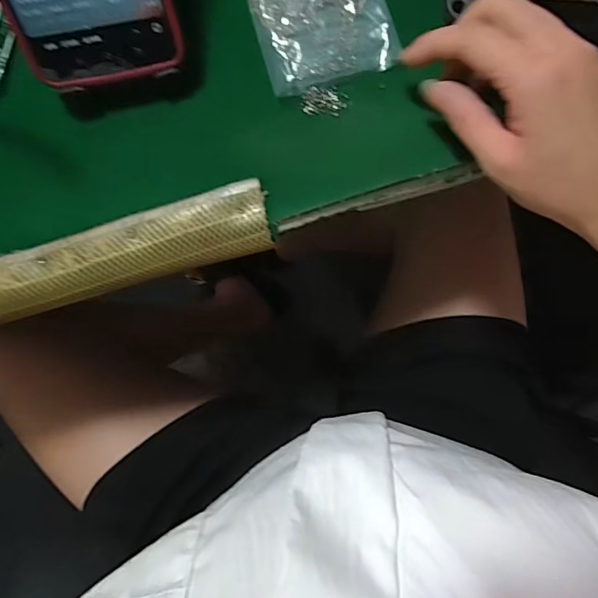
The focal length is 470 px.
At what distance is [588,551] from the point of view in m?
0.179

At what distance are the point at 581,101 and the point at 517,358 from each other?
1.047ft

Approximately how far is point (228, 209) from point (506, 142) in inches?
6.07

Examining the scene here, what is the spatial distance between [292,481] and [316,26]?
0.820 ft

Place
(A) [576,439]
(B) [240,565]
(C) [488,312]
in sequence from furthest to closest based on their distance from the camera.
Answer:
(A) [576,439] → (C) [488,312] → (B) [240,565]

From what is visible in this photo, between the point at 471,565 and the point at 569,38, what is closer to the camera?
the point at 471,565

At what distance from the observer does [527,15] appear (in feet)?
0.696

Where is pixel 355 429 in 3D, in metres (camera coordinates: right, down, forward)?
(0.031, 0.068, 0.260)

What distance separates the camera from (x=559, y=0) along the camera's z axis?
242 millimetres

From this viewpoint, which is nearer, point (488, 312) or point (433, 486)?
point (433, 486)

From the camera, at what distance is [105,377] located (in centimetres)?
62.7

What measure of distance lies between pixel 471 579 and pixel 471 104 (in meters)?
0.210

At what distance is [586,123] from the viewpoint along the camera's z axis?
20.3 cm

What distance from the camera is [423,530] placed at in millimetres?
199

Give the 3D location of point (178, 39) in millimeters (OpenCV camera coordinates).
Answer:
(-66, -143, 250)

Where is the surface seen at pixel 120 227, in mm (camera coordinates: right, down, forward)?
(-101, -43, 274)

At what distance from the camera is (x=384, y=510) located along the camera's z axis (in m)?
0.209

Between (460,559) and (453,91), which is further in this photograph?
(453,91)

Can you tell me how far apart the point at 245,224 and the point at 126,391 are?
442mm

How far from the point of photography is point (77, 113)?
0.273 meters

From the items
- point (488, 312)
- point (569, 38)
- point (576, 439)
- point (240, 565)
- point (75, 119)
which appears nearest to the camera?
point (240, 565)

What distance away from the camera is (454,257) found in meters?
0.481

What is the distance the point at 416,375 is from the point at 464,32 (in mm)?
351
